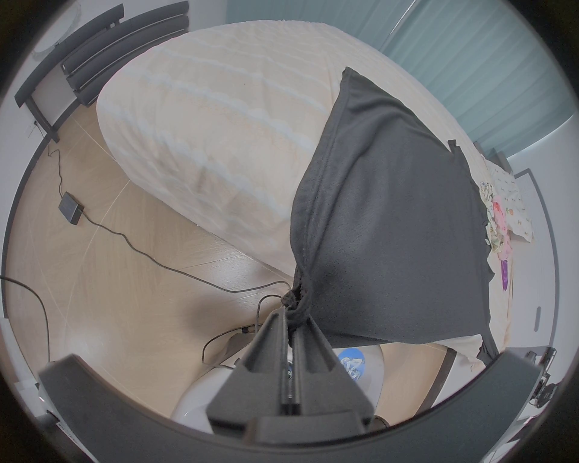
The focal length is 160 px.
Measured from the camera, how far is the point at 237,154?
0.139 m

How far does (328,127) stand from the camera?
16.3 centimetres

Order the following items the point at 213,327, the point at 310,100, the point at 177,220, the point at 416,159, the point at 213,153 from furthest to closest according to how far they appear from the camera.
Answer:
the point at 177,220
the point at 213,327
the point at 416,159
the point at 310,100
the point at 213,153

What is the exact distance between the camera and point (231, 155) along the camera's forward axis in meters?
0.140

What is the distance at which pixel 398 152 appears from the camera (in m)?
0.194

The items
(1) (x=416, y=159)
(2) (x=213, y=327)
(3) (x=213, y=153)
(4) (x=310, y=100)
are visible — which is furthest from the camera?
(2) (x=213, y=327)

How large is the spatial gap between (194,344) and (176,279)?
234 millimetres

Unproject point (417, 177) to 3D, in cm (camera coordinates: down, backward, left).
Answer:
(-8.6, -19.7, -20.4)

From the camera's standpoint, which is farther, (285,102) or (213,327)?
(213,327)

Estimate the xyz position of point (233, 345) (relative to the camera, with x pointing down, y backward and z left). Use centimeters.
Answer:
(30.2, -34.8, 14.8)

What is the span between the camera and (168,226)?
479mm

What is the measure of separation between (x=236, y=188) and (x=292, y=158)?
0.213ft

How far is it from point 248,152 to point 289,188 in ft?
0.175

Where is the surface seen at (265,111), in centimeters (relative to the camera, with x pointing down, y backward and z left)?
(-13.6, -15.0, 2.6)

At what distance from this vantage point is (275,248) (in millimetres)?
230

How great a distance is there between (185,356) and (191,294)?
23.0cm

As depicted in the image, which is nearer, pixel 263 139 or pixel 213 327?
pixel 263 139

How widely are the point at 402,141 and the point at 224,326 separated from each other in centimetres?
67.1

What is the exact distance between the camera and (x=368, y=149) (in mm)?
173

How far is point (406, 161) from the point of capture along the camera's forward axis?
0.196 metres

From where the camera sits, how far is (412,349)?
1.953 ft

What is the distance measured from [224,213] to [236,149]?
0.095 metres

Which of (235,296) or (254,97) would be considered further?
(235,296)
